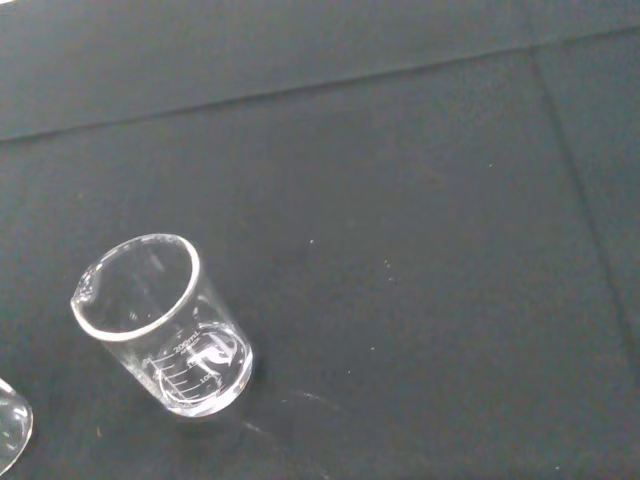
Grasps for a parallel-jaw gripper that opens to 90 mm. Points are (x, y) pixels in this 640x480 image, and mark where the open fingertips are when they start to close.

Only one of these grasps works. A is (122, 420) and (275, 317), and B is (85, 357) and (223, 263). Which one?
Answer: B

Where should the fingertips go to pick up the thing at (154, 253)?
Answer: [[86, 360], [222, 261]]

